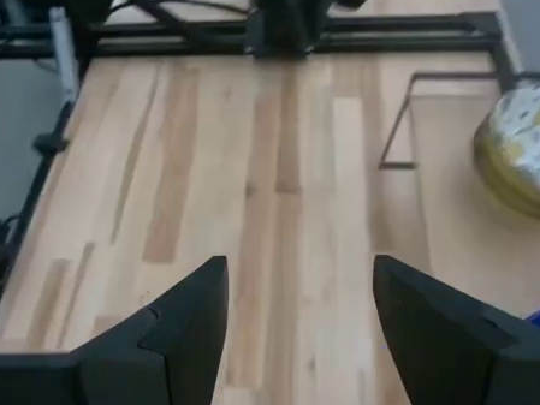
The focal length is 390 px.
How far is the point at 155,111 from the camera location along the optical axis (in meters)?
0.669

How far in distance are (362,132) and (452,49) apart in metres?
0.249

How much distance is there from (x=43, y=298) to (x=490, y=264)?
0.535 meters

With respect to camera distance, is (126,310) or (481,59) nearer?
(126,310)

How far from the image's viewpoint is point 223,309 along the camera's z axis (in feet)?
0.312

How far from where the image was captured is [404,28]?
2.304 ft

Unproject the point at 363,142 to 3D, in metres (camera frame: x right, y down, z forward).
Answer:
(0.144, -0.093, 0.606)

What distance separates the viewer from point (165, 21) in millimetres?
666

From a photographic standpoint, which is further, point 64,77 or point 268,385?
point 64,77

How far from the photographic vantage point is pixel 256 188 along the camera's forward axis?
57.9 cm

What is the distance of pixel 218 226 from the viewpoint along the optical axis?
553mm

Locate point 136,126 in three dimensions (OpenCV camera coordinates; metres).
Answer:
(-0.225, -0.128, 0.655)

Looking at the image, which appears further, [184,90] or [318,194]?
[184,90]

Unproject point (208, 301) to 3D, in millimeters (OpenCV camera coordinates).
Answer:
(-13, 21, 81)

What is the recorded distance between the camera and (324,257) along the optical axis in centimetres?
51.9

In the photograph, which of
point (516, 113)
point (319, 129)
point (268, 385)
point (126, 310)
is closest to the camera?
point (516, 113)

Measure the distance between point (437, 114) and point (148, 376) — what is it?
0.464 metres

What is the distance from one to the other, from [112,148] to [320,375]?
1.529 feet

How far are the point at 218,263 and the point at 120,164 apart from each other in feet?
1.869

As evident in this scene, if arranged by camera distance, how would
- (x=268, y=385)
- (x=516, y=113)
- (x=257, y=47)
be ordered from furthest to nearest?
(x=257, y=47), (x=268, y=385), (x=516, y=113)

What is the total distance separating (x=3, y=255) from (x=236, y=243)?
0.322m

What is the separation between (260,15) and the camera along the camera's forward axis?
0.689 metres

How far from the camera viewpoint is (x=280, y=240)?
536mm
